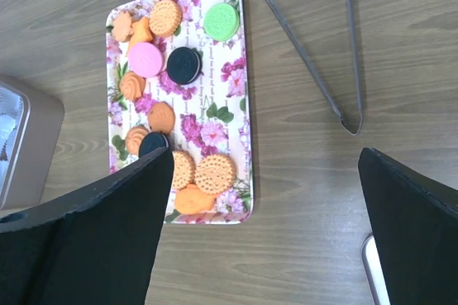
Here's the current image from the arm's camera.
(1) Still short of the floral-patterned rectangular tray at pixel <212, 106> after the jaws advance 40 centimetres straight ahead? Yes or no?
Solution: No.
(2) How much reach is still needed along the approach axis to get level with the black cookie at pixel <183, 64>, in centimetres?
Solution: Estimated 24.6 centimetres.
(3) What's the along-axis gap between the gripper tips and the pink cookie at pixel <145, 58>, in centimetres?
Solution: 26.7 centimetres more.
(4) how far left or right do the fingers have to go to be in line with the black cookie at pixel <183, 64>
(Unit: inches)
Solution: Something like 3.8 inches to the left.
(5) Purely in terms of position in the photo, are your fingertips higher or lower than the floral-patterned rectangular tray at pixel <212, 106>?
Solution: The fingertips are lower in the photo.
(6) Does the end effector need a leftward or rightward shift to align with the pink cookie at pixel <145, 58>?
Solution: Left, as far as I can tell.
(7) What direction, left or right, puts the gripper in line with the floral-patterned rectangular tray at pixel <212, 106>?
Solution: I'm going with left.
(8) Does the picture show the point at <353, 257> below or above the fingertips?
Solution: In the picture, the point at <353, 257> is below the fingertips.
